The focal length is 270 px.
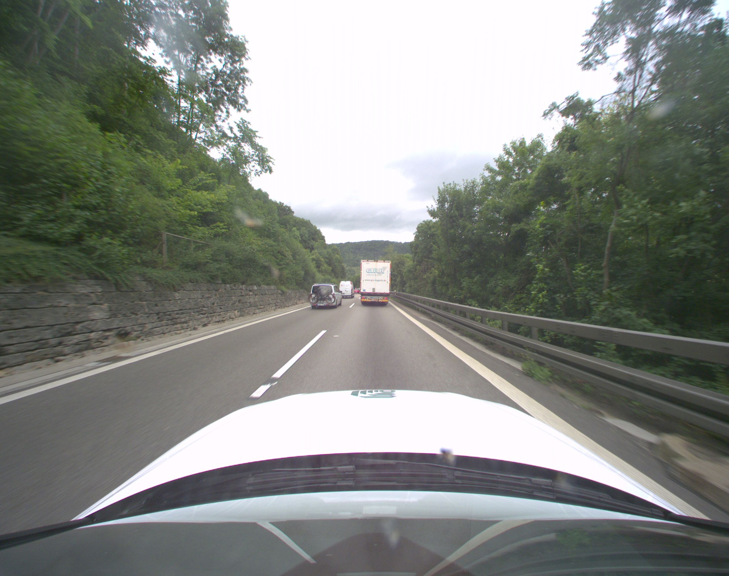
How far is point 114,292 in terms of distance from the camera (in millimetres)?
7111

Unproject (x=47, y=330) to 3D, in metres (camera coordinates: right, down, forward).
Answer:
(-6.43, 0.87, 5.45)

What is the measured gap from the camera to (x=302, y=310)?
18.8m

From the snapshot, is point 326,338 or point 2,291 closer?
point 2,291

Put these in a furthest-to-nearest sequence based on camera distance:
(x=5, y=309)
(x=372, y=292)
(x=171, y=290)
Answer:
1. (x=372, y=292)
2. (x=171, y=290)
3. (x=5, y=309)

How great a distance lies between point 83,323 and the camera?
6189 millimetres

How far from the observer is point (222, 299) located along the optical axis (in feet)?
40.2

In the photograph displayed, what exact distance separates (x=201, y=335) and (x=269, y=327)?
2.28m

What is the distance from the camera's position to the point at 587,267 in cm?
986

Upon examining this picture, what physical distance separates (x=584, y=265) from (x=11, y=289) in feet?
49.6

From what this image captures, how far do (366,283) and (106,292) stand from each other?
16808mm

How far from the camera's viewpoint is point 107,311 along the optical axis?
679 centimetres

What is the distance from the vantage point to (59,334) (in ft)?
18.6

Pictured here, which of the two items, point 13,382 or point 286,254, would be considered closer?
point 13,382

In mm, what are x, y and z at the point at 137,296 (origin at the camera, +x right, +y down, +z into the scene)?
(-6646, 270, 7804)

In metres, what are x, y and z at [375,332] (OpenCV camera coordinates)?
(0.21, 1.56, 9.45)

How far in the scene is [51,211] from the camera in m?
6.20

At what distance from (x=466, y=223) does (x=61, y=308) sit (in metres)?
20.3

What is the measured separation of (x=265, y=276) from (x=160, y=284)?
1047cm

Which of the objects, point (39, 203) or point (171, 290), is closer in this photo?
point (39, 203)

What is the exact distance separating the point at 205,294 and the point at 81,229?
190 inches

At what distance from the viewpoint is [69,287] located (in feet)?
20.0

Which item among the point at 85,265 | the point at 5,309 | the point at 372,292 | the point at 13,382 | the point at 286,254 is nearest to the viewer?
the point at 13,382
